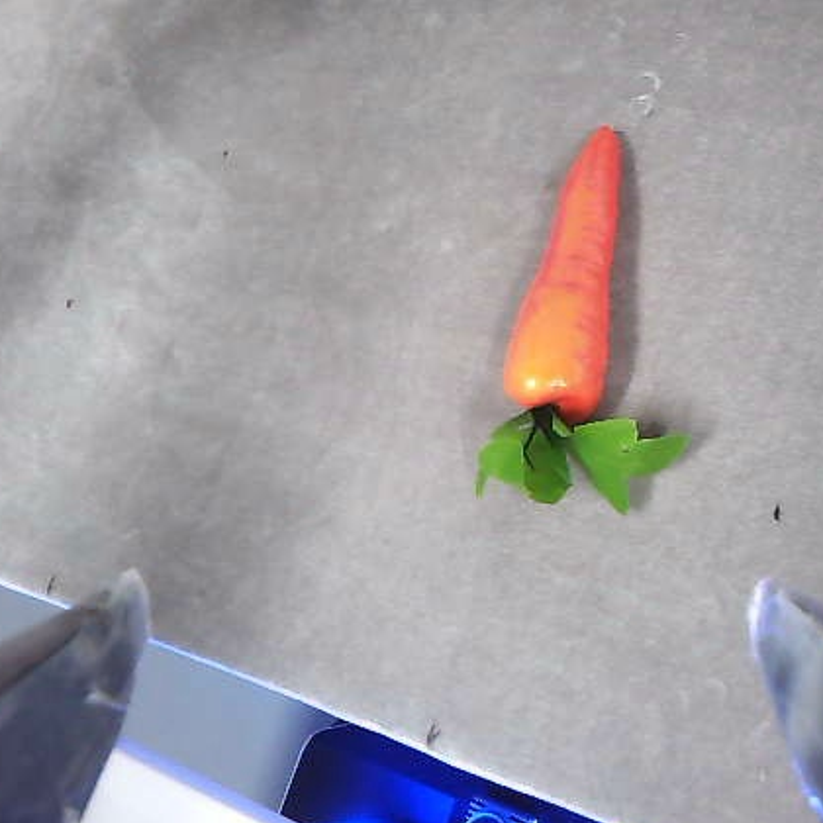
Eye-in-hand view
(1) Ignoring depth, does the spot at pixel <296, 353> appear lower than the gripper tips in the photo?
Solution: No.
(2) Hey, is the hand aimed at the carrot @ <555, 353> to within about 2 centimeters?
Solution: no
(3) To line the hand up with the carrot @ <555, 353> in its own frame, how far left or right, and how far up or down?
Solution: 4.0 centimeters right and 2.4 centimeters down.
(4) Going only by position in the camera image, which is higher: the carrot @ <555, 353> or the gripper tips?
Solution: The carrot @ <555, 353>.
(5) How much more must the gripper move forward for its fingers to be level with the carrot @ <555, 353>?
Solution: 22.0 centimeters forward.
